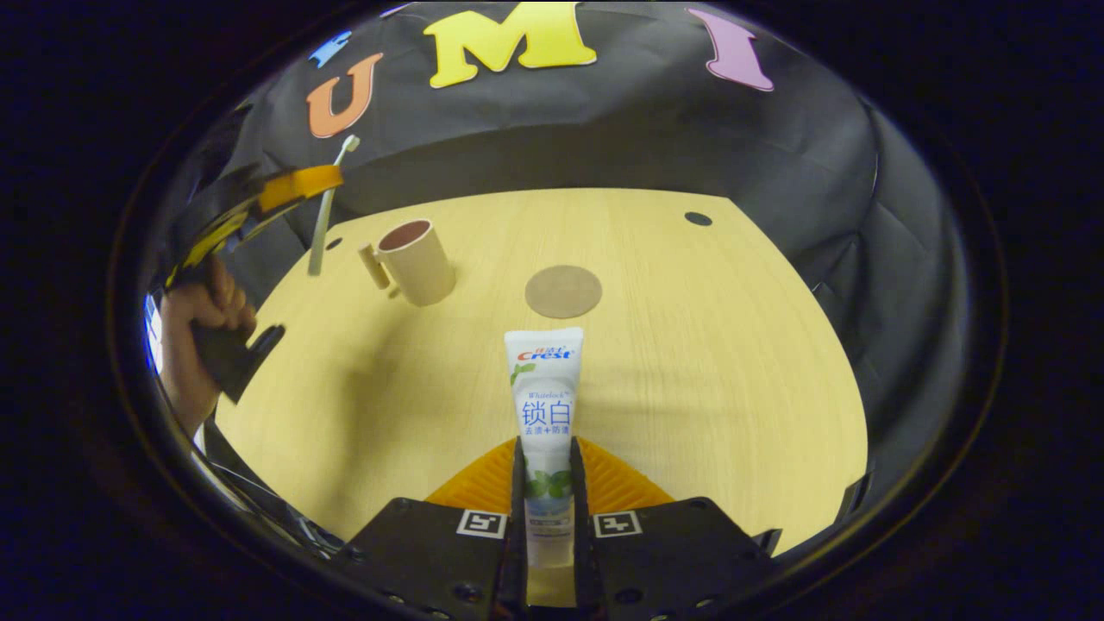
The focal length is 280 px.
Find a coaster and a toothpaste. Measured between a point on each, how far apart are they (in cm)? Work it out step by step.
Coaster: at (563, 291), depth ≈ 30.7 cm
Toothpaste: at (543, 405), depth ≈ 13.1 cm
Gap in the image plane ≈ 8.6 cm
Depth gap = 30.7 - 13.1 = 17.6 cm
Distance = √(gap in the image plane² + depth gap²) = √(8.6² + 17.6²) = 19.6 cm
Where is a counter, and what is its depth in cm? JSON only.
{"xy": [707, 345], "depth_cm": 24.6}
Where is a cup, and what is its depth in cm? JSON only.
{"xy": [418, 259], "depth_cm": 26.4}
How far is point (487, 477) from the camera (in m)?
0.097
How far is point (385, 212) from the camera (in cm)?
55.4
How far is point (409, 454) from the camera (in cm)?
19.0
